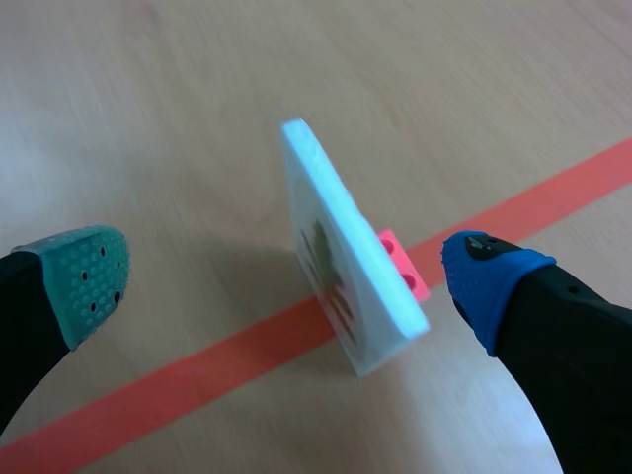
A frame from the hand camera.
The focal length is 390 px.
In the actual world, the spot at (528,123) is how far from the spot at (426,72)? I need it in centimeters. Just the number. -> 6
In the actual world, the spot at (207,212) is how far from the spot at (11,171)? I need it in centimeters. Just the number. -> 11
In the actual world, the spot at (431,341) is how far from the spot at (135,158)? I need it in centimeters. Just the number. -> 17
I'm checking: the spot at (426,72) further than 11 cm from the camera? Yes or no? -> yes
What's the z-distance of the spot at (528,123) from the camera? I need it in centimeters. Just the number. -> 21
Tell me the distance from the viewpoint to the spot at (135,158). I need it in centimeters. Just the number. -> 20
